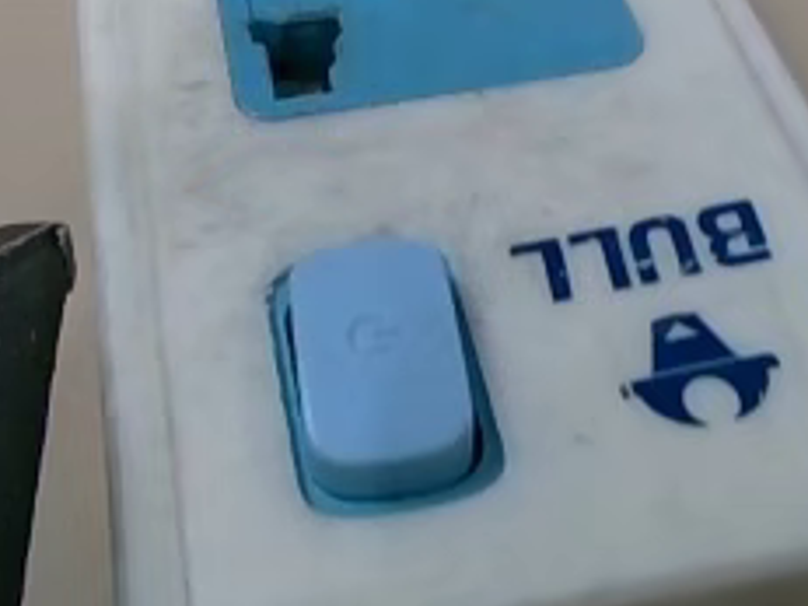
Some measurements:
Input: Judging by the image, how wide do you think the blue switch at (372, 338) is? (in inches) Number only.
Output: 0.5
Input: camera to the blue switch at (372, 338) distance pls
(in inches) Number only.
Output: 3.3
